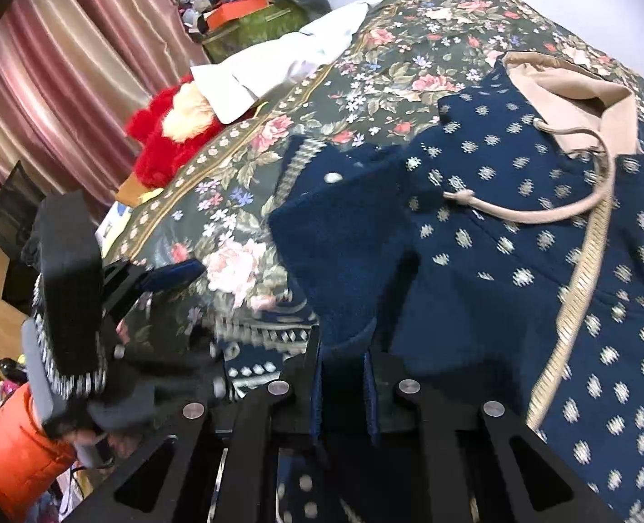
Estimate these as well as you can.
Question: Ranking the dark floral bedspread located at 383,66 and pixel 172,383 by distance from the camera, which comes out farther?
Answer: the dark floral bedspread located at 383,66

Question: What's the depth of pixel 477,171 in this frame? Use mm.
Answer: 159 mm

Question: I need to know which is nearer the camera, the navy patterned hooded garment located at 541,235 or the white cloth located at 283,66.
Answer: the navy patterned hooded garment

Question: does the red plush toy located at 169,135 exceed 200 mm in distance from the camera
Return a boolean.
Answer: true

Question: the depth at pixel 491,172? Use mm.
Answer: 154 mm

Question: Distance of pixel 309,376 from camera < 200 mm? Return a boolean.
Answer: true

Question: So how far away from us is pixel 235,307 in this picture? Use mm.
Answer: 221 mm

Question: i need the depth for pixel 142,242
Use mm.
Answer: 236 mm

